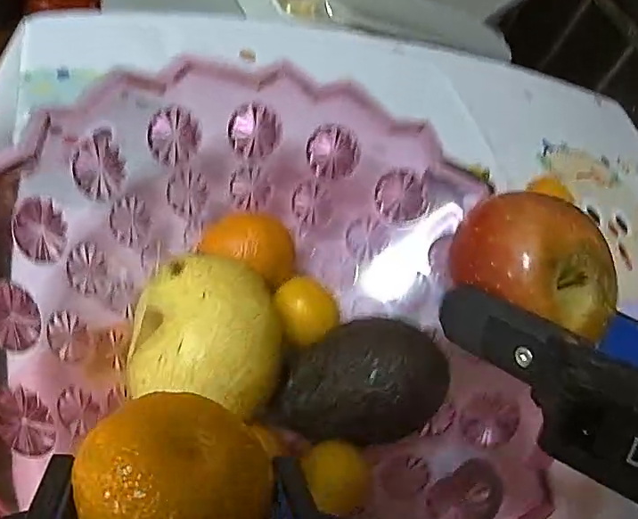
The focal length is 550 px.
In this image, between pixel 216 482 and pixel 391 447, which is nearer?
pixel 216 482

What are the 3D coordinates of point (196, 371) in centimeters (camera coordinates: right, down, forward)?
(-4.3, 3.9, 18.6)

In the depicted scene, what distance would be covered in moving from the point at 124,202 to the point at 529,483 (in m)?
0.23

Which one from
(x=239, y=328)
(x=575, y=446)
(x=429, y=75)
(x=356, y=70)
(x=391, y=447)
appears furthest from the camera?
(x=429, y=75)

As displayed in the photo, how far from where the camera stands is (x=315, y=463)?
20.6 centimetres

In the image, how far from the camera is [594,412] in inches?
4.58

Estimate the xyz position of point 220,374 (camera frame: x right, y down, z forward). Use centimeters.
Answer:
(-3.5, 4.1, 19.0)

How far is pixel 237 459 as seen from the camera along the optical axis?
0.316 feet

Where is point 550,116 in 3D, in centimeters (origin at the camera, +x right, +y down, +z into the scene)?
(24.1, -14.7, 51.2)

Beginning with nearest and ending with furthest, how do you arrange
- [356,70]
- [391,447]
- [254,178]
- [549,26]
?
[391,447] < [254,178] < [356,70] < [549,26]

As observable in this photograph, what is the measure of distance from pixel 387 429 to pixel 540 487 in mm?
74

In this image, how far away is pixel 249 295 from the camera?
20.7cm

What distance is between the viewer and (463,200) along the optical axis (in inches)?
11.35

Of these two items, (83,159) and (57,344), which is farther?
(83,159)

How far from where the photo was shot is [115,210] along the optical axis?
0.812ft

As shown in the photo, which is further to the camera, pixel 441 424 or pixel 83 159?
pixel 441 424

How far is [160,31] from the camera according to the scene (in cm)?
37.4

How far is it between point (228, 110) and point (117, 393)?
0.15 metres

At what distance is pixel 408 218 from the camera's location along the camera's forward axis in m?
0.30

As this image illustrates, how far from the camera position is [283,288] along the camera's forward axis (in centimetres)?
25.6

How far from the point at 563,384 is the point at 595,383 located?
0.033ft

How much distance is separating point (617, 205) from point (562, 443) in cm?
44.0

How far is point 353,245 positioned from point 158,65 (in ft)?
0.61
